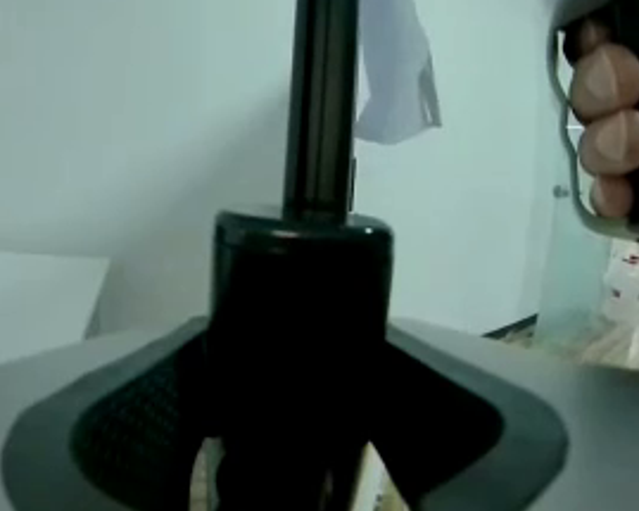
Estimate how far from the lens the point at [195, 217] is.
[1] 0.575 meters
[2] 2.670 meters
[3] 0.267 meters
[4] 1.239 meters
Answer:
[4]
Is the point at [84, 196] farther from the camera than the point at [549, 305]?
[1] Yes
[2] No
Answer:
[2]
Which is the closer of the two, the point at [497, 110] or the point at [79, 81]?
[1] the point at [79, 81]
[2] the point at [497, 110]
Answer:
[1]
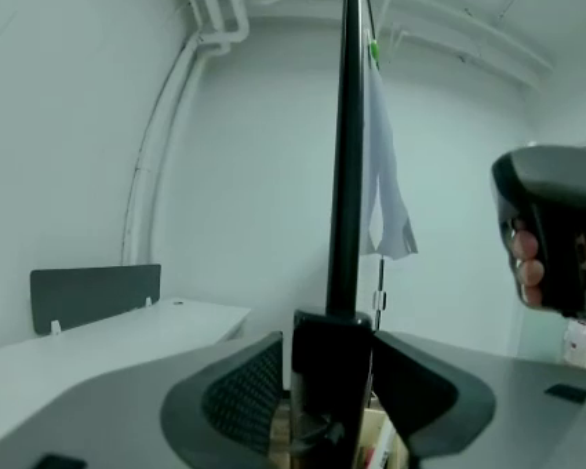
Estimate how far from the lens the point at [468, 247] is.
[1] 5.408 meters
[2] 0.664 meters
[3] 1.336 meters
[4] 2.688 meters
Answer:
[3]
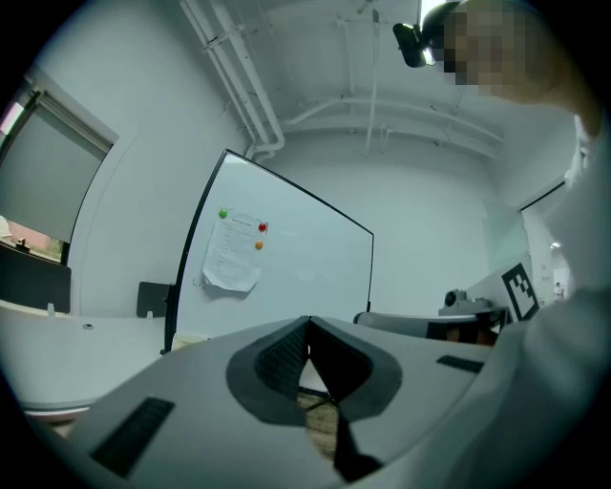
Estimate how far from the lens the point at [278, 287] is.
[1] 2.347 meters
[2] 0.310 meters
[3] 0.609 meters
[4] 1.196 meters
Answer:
[3]
